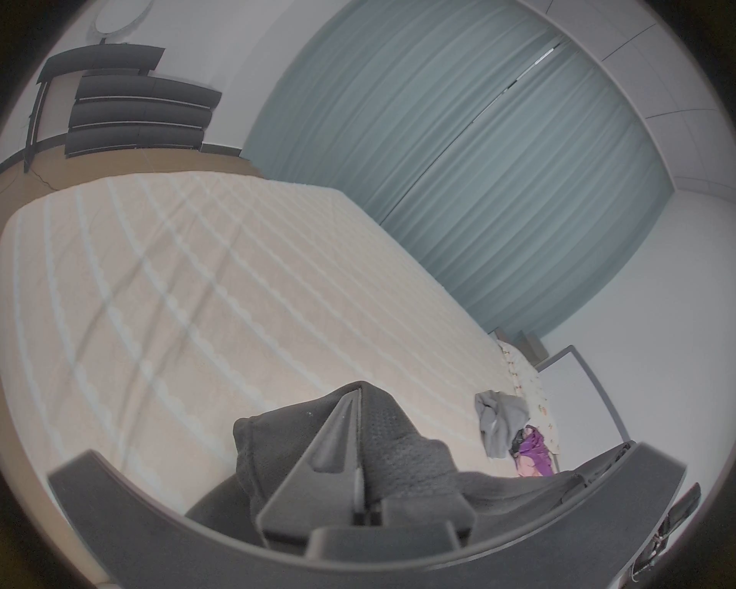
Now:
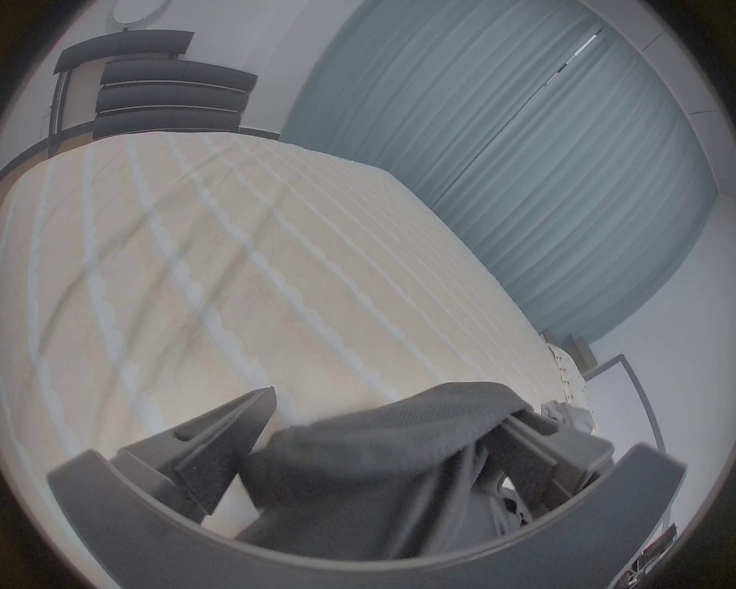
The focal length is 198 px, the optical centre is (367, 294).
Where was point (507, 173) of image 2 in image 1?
[453, 187]
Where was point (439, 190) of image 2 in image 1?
[390, 203]
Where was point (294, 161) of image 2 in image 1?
[248, 196]
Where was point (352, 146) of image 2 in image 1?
[310, 163]
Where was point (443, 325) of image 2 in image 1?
[367, 329]
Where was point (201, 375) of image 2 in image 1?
[190, 365]
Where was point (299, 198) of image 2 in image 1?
[251, 235]
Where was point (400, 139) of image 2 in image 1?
[354, 158]
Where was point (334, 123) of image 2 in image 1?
[294, 141]
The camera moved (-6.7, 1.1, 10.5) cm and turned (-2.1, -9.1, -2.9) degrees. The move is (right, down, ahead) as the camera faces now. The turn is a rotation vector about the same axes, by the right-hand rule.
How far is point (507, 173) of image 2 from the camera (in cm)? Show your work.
Match in image 1: (453, 187)
Lens distortion: too large to triangulate
Estimated depth: about 96.7 cm
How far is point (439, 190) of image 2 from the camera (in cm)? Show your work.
Match in image 1: (390, 203)
Lens distortion: too large to triangulate
Estimated depth: about 122.0 cm
